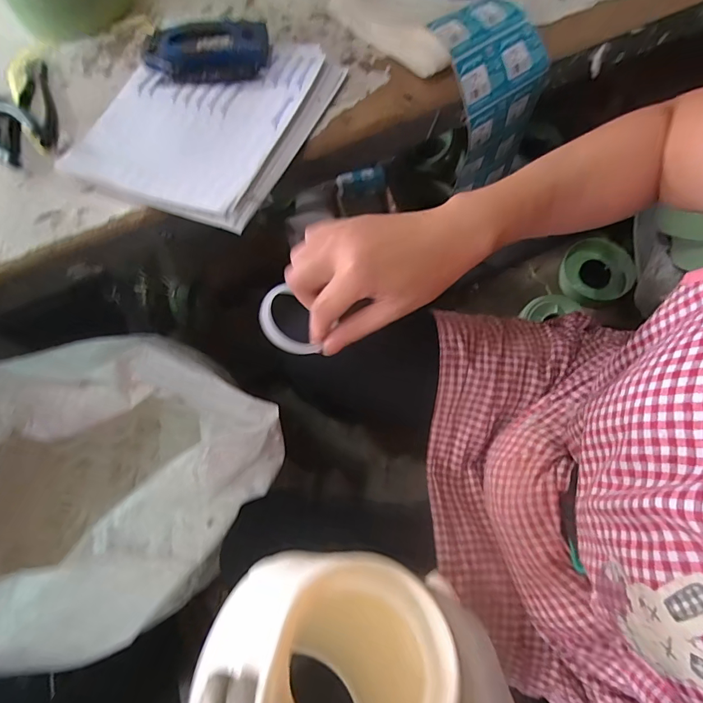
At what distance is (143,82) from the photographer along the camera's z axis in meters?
0.46

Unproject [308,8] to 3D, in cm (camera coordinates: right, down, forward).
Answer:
(-5.4, -43.0, 51.9)

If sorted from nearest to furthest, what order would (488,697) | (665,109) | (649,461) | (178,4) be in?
(488,697), (649,461), (665,109), (178,4)

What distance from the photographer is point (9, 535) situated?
47.3cm

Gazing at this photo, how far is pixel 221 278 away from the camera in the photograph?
112.0cm

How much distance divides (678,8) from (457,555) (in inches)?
26.07

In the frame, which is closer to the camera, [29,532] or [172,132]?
[172,132]

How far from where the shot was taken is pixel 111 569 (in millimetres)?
374

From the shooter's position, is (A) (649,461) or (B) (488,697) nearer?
(B) (488,697)

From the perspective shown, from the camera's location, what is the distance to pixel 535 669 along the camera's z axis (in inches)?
15.52

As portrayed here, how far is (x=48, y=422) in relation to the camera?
1.618 feet

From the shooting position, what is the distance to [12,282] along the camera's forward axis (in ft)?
1.36

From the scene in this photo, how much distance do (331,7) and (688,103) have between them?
39.7cm

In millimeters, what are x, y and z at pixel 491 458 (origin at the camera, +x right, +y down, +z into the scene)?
(147, 112, 435)

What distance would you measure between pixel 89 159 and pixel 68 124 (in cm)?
9.4

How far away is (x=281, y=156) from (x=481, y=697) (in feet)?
1.43

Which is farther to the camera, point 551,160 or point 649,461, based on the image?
point 551,160

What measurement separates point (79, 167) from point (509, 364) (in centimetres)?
48.7

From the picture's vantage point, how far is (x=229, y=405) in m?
0.47

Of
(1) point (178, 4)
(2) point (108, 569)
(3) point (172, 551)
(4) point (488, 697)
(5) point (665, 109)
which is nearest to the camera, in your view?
(4) point (488, 697)

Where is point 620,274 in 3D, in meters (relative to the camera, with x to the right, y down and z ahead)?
(0.615, -0.176, 0.951)

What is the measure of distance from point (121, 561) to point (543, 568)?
377mm

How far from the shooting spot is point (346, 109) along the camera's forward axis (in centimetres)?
44.3
